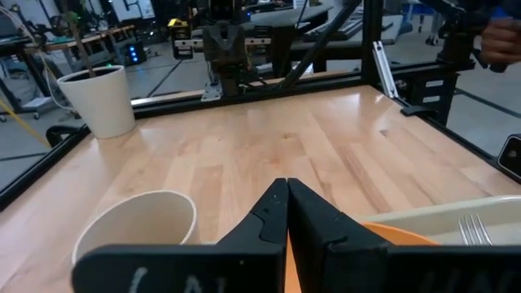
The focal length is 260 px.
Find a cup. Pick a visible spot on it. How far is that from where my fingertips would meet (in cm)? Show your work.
Where the fingertips would meet: at (287, 195), depth ≈ 11.0 cm
Cup: at (133, 228), depth ≈ 21.6 cm
Forward = object depth − fingertip depth = 21.6 − 11.0 = 10.6 cm
Right of the fingertips ≈ -11.6 cm
Down from the fingertips ≈ 4.6 cm
Distance = √(forward² + right² + down²) = √(10.6² + (-11.6)² + 4.6²) = 16.4 cm
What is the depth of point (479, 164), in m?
0.360
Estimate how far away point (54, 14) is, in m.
4.485
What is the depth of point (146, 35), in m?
5.272
